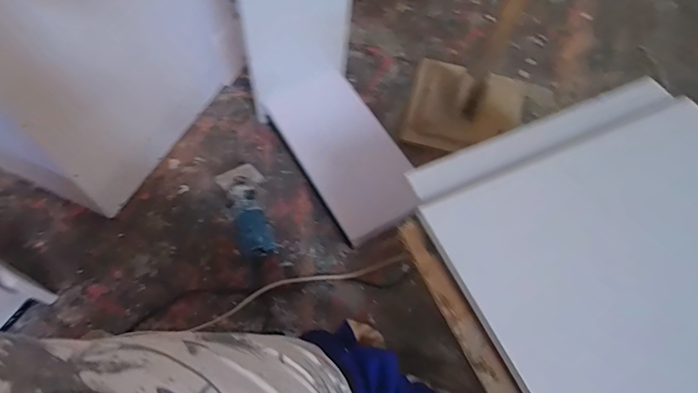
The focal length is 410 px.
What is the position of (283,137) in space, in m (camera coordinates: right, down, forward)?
(-0.185, -0.167, 1.173)

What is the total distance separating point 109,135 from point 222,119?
29.0 centimetres

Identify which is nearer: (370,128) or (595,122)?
(595,122)

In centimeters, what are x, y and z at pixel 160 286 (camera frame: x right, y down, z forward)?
(-43.1, 20.5, 94.6)

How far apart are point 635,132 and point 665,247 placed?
0.630 feet

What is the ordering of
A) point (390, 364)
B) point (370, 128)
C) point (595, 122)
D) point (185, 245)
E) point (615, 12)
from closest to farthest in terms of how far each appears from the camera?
point (390, 364) < point (595, 122) < point (185, 245) < point (370, 128) < point (615, 12)

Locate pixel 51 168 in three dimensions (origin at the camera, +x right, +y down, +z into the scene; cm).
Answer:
(-69.4, -6.4, 96.7)

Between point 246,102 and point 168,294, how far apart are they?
1.832 ft

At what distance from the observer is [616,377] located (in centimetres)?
69.4

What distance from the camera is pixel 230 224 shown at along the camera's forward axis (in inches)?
40.67

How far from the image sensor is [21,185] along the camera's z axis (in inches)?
42.08

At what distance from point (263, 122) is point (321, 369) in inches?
32.61

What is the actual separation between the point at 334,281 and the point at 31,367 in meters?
0.815

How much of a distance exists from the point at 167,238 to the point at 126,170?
0.237 m

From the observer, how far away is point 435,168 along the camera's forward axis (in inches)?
24.36

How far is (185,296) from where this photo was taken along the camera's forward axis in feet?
3.067

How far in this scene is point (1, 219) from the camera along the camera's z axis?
101.3cm

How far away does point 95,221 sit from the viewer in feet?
3.357

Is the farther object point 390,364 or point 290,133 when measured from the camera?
point 290,133

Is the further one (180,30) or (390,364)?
(180,30)

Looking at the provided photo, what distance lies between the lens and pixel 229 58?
1198 mm

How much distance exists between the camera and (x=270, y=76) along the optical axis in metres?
1.075

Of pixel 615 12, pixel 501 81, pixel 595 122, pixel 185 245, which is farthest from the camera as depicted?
pixel 615 12
